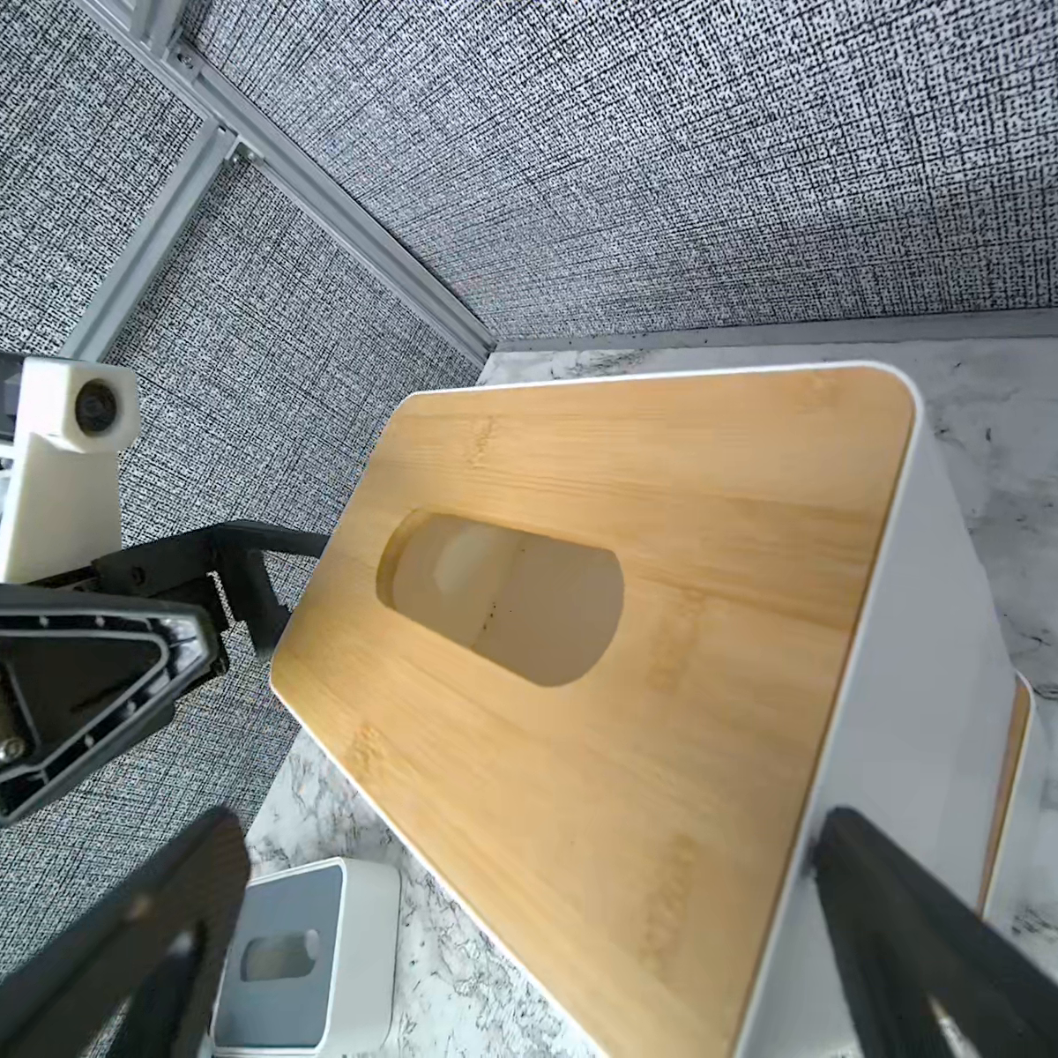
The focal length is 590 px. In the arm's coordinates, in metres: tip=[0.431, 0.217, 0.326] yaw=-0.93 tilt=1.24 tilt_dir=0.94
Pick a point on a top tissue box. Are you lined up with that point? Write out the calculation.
Top tissue box: pixel (621, 733)
Where the gripper would land if it went straight down: (617, 873)
Gap right in the picture ≈ 0.004 m
Gap up in the picture ≈ 0.022 m
Picture right, in the arm's axes = (cos(yaw), sin(yaw)) = (cos(-0.93), sin(-0.93)) = (0.598, -0.802)
Picture up, in the arm's axes = (-sin(yaw), cos(yaw)) = (0.802, 0.598)
Move = gap right × picture right + gap up × picture up = 0.004 × (0.598, -0.802) + 0.022 × (0.802, 0.598) = (0.020, 0.010) m
Goal = tip + move = (0.431, 0.217) + (0.020, 0.010) = (0.451, 0.227) m
Distance to move = √(0.020² + 0.010²) = 0.022 m
Lined up (within 0.02 m)? 0.022 ≥ 0.02, so no
